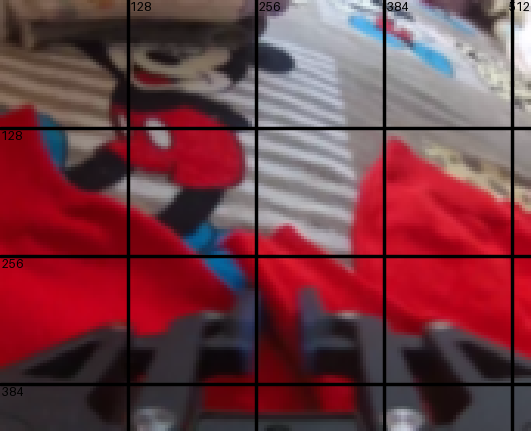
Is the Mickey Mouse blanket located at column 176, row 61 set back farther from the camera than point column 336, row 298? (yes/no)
yes

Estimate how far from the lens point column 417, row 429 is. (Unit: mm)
57

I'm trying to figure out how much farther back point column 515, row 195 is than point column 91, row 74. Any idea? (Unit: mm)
101

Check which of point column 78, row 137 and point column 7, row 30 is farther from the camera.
point column 7, row 30

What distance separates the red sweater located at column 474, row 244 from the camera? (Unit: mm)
257

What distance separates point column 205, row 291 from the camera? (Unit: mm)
166

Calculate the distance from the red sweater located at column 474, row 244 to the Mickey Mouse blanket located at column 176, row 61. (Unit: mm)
256

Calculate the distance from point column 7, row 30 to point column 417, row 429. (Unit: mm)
340

